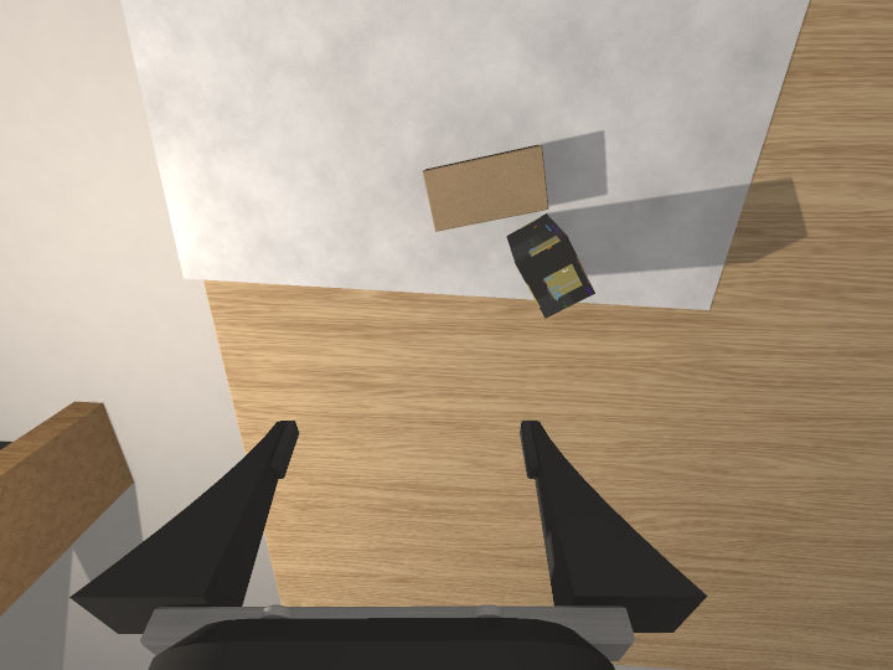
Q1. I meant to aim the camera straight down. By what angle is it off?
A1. approx. 25 degrees

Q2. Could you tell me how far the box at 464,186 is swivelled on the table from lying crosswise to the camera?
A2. approx. 12 degrees

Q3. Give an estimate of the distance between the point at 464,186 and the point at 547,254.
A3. approx. 9 centimetres

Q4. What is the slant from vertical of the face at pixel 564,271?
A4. approx. 90 degrees

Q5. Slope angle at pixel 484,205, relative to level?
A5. approx. 0 degrees

